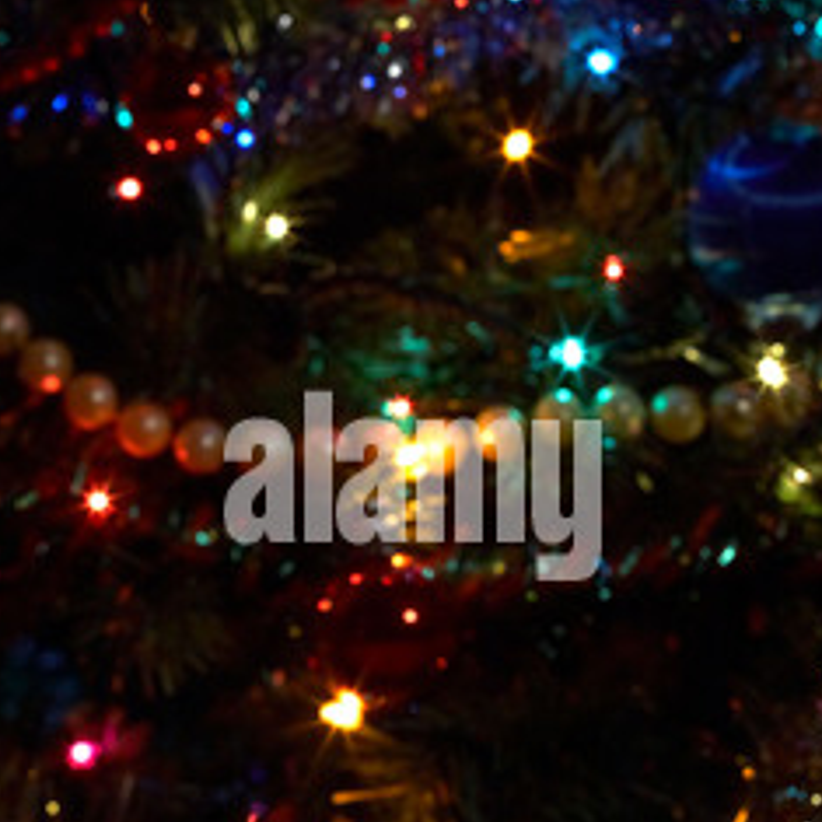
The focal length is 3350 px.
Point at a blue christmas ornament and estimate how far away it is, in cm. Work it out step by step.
Location: (781, 225)
Opposite edges: (781, 320), (785, 127)
Size in the image = √((785 - 781)² + (320 - 127)²) = 193 px
True size ≈ 6.1 cm
Distance from the camera = focal length · true size / size in the image = 3350 · 6.1 / 193 = 105.9 cm
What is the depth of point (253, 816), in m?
1.218
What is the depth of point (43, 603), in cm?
118.8
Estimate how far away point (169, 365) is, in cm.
115.0
